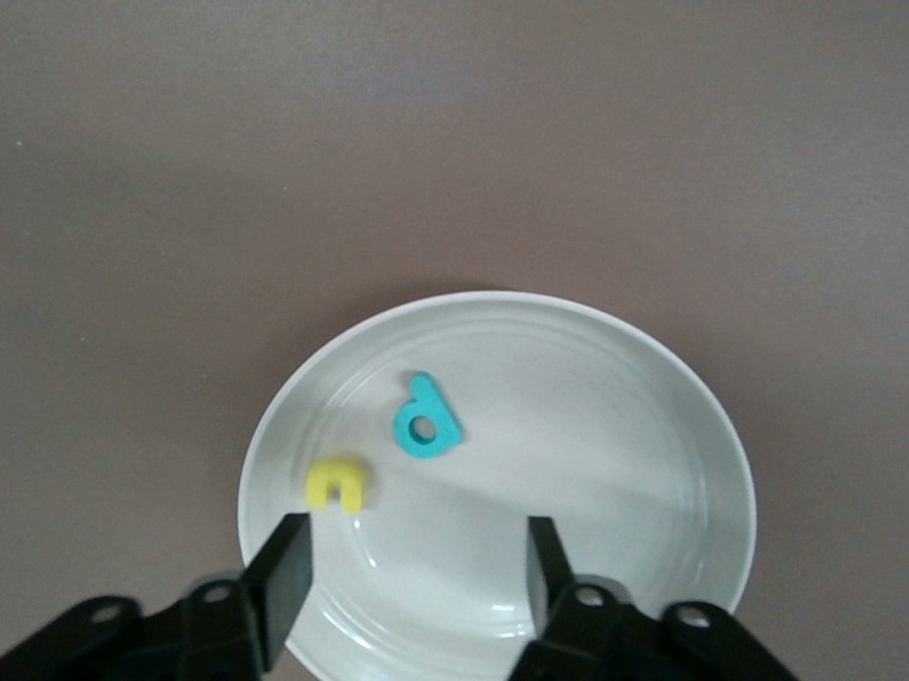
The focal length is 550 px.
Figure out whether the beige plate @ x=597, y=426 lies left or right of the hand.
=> right
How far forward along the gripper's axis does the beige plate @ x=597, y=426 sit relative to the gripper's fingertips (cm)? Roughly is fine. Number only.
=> 6
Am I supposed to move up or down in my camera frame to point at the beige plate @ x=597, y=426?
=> up
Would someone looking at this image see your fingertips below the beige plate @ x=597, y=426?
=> yes
